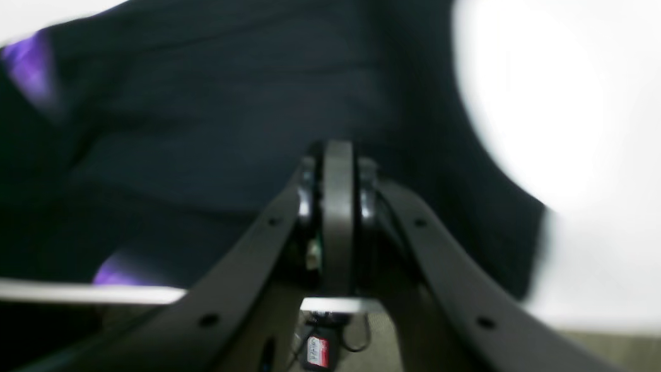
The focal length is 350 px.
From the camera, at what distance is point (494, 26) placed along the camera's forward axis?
174 mm

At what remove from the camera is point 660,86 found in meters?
0.157

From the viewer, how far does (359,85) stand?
18.3cm

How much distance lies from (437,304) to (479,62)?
15.5cm

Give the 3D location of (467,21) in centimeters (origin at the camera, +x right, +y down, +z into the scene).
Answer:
(7.0, -8.4, 17.7)

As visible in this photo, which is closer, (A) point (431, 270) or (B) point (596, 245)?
(A) point (431, 270)

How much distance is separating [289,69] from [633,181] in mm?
184

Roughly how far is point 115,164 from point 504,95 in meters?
0.227

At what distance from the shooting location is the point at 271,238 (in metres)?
0.080

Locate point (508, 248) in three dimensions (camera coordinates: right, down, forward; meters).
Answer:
(0.088, 0.031, 0.167)

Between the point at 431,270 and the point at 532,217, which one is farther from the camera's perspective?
the point at 532,217

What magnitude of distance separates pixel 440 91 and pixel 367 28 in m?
0.049

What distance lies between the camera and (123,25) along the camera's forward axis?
0.693 feet

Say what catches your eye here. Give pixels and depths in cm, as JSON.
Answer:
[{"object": "dark cloth", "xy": [224, 97], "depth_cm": 20.2}]

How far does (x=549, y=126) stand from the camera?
0.559 ft

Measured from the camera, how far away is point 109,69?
21.4 cm

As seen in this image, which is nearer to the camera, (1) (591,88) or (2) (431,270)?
(2) (431,270)

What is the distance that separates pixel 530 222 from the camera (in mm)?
171
